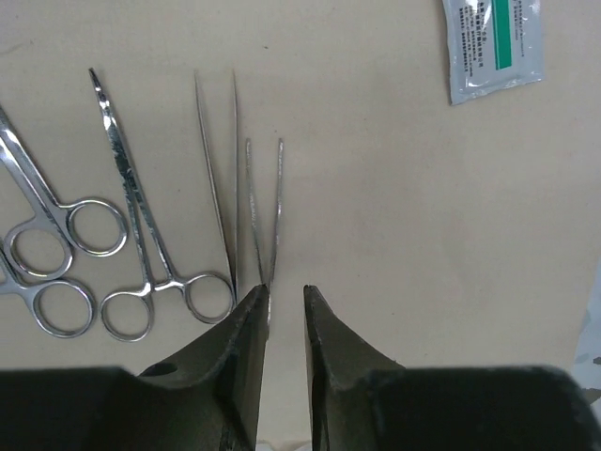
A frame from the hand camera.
> How far does the camera sit from the spot at (63, 219)?
approximately 16.1 cm
> Estimate how far from the lens the spot at (391, 67) is.
approximately 16.5 cm
> Tell me the distance between the camera and the spot at (528, 147).
approximately 18.9 cm
> Tell me the distance from the viewpoint to the spot at (358, 94).
approximately 16.7 cm
> Depth reading at the spot at (170, 292)?
approximately 18.0 cm
> Determine the distance from the spot at (358, 94) to the spot at (169, 111).
approximately 8.4 cm
> Compute the depth of the spot at (169, 111) in camera coordinates.
approximately 15.6 cm
